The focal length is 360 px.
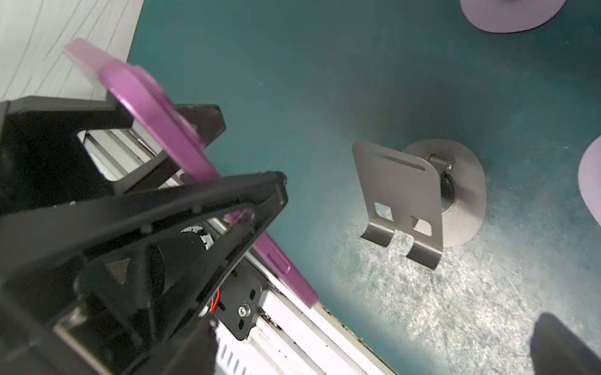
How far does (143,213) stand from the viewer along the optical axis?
118 mm

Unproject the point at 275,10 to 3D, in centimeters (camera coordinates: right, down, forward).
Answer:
(-2.6, -18.5, 38.9)

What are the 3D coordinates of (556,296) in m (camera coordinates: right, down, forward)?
(0.180, 0.073, 0.235)

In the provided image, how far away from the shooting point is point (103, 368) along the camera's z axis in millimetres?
125

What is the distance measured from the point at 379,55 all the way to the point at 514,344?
0.801ft

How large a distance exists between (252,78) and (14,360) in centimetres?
34.0

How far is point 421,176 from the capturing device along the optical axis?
0.19 m

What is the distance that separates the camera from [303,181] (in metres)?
0.38

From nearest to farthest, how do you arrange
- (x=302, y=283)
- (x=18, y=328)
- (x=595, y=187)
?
(x=18, y=328), (x=302, y=283), (x=595, y=187)

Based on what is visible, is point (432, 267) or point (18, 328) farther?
point (432, 267)

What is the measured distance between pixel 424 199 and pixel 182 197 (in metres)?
0.14

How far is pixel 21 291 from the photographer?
105 mm

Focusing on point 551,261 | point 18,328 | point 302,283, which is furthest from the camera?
point 551,261

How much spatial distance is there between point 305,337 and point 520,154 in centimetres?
26.1

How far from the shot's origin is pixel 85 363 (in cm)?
12.0

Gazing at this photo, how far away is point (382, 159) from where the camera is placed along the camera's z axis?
206 millimetres

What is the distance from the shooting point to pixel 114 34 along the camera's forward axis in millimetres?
591

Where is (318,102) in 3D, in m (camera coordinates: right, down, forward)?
(0.020, -0.081, 0.358)

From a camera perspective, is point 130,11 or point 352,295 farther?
point 130,11

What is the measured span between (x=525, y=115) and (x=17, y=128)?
28.6cm

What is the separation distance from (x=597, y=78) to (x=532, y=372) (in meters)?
0.20

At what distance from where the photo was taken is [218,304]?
1.461 ft

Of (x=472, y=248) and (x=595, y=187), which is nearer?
(x=595, y=187)
